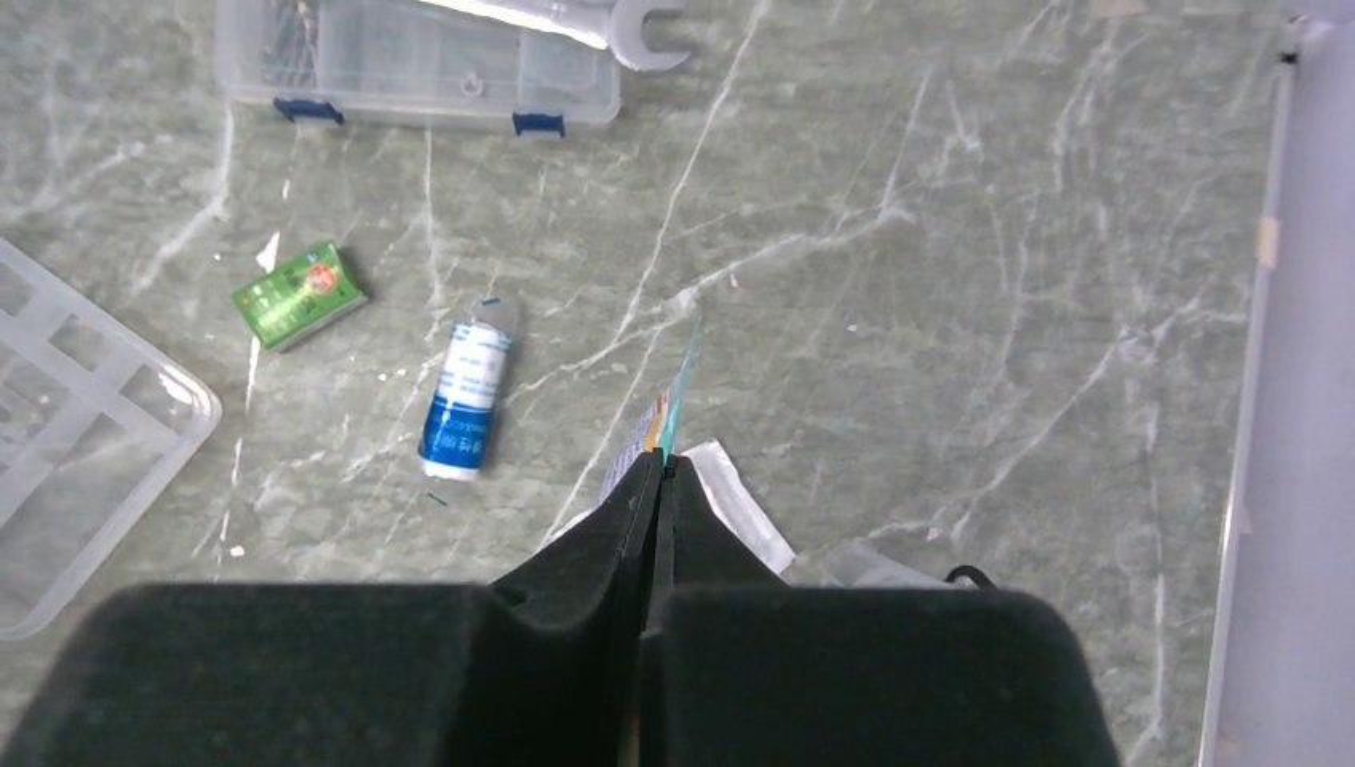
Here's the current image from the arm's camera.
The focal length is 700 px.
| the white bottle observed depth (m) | 0.360 |
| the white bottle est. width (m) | 0.029 |
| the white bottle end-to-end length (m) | 0.103 |
